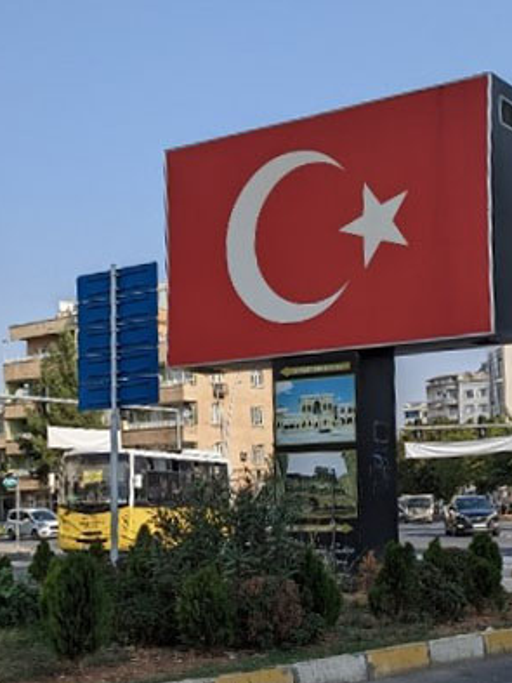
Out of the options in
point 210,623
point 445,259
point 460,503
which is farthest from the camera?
point 460,503

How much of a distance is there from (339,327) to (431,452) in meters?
35.3

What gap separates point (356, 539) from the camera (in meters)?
18.1

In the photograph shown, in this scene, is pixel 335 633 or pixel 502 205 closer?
pixel 335 633

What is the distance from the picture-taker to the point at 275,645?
11.0 meters

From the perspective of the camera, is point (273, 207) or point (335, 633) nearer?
point (335, 633)

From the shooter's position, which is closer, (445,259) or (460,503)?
(445,259)

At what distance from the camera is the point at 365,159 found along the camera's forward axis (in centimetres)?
1931

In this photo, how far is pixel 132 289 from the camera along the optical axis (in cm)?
1932

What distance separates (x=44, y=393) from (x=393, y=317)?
1919 inches

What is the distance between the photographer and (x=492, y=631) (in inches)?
461

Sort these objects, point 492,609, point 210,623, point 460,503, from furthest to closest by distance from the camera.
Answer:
1. point 460,503
2. point 492,609
3. point 210,623

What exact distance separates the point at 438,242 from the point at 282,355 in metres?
3.16

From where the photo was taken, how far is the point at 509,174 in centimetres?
1862

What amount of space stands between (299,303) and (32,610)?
7917 mm

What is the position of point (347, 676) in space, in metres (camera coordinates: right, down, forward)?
(0.77, 2.79, 10.01)

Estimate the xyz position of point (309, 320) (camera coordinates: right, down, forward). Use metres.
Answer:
(0.85, -0.32, 19.38)

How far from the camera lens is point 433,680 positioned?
9912 mm

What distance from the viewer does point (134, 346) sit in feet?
62.9

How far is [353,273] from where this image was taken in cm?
1907

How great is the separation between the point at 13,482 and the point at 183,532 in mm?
54105

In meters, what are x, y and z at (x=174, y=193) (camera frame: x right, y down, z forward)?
(-1.40, -2.52, 21.45)

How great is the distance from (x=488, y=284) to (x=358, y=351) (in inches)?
91.3
